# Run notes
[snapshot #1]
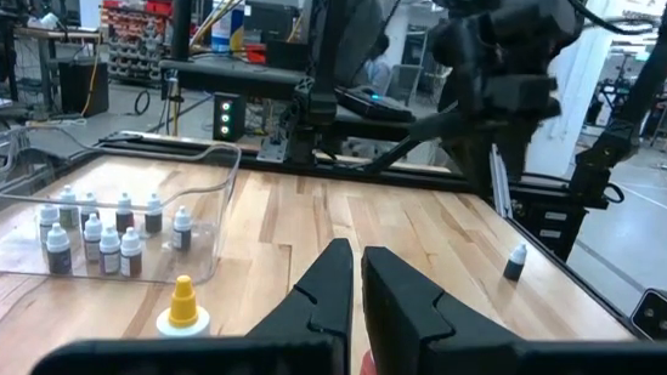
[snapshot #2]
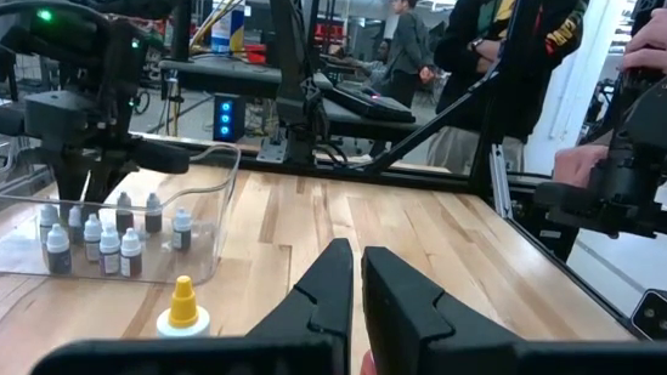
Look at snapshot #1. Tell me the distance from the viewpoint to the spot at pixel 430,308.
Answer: Approx. 7 centimeters.
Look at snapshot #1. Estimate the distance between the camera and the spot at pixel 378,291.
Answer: Approx. 8 centimeters.
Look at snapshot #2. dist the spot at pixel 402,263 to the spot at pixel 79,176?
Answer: Approx. 39 centimeters.
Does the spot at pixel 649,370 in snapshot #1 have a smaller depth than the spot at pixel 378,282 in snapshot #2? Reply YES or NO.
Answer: YES.
